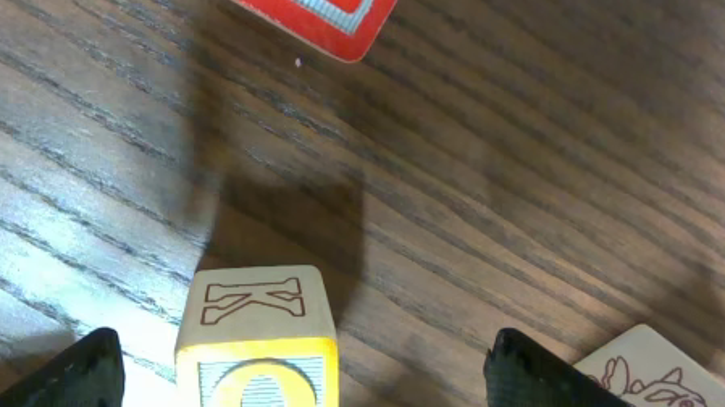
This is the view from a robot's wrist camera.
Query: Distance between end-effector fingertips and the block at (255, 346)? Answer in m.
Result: Around 0.008 metres, I'd say.
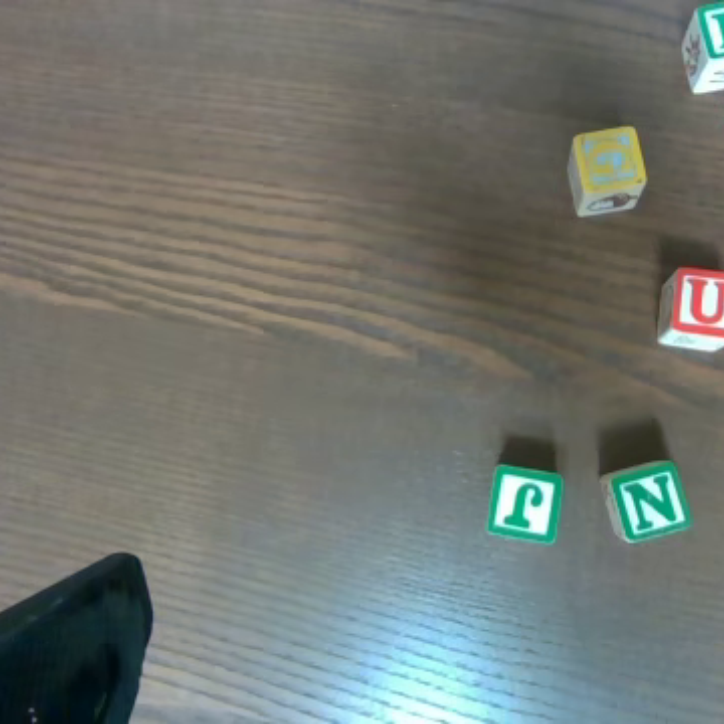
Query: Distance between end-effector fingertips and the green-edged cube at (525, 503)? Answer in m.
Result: Around 0.196 metres, I'd say.
